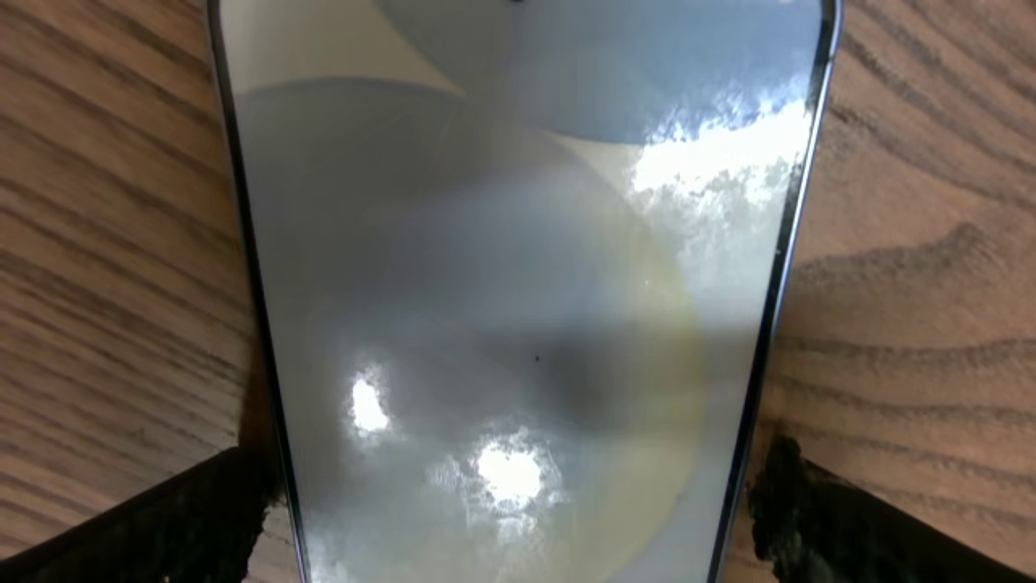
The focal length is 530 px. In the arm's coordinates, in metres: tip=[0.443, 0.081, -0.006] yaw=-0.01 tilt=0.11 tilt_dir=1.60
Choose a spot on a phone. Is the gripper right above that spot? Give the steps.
Phone: at (510, 527)
Where the gripper would land: (514, 478)
Gap right in the picture ~ -0.001 m
Gap up in the picture ~ -0.007 m
Picture right, in the arm's axes = (cos(yaw), sin(yaw)) = (cos(-0.01), sin(-0.01)) = (1.000, -0.010)
Picture up, in the arm's axes = (-sin(yaw), cos(yaw)) = (0.010, 1.000)
Move = gap right * picture right + gap up * picture up = -0.001 * (1.000, -0.010) + (-0.007) * (0.010, 1.000) = (-0.001, -0.007) m
Target = tip + move = (0.443, 0.081) + (-0.001, -0.007) = (0.442, 0.074) m
Length of the move = sqrt((-0.001)**2 + (-0.007)**2) = 0.007 m
Lined up (within 0.02 m)? 0.007 < 0.02, so yes
